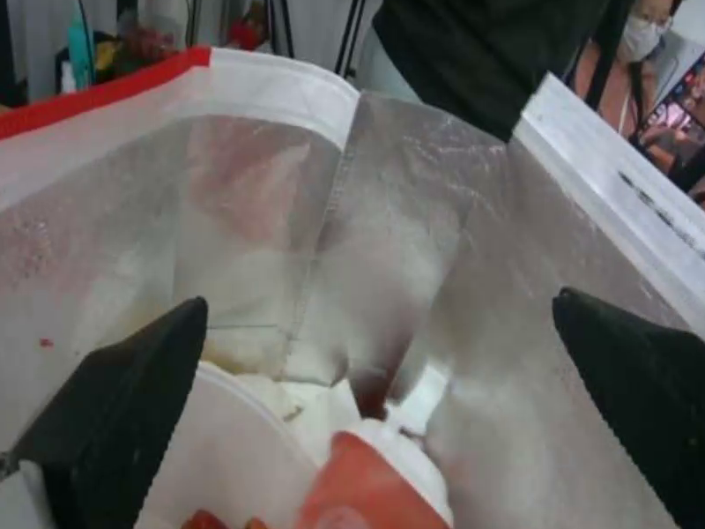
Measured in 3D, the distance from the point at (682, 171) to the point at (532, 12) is 780 millimeters.
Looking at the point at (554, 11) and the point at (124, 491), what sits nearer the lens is the point at (124, 491).
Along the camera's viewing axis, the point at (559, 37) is 679 millimeters out.
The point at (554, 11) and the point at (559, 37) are 33 millimeters apart.
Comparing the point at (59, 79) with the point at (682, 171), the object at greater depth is the point at (682, 171).
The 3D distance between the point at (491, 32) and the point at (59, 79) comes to 858 millimeters.
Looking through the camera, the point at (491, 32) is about 669 millimeters away.
